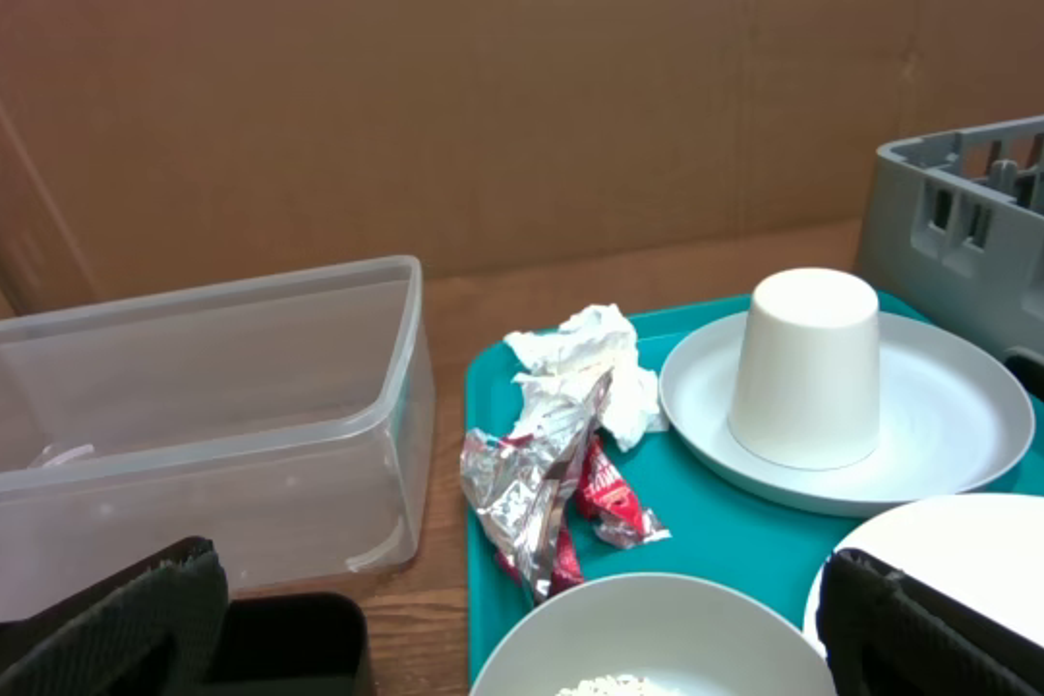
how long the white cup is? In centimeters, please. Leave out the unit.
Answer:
10.2
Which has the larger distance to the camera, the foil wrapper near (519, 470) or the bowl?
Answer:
foil wrapper
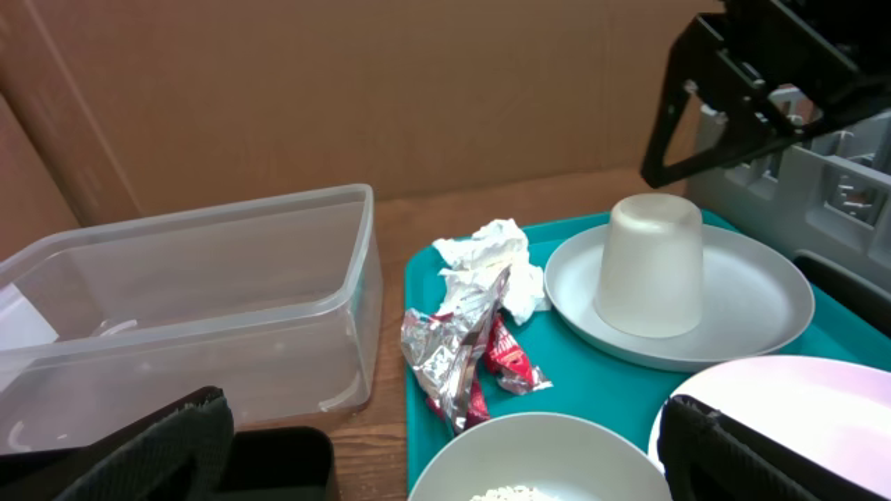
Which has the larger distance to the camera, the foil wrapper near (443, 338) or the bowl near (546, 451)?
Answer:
foil wrapper
